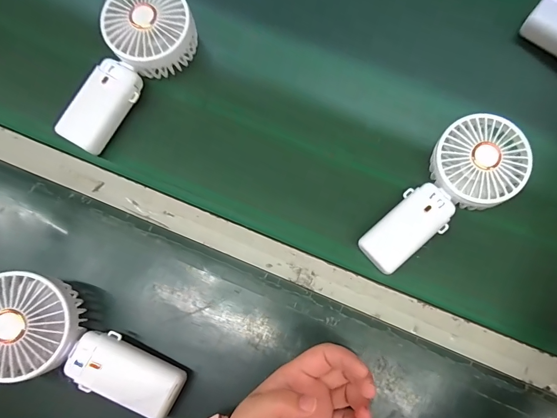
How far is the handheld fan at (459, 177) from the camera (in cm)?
34.7
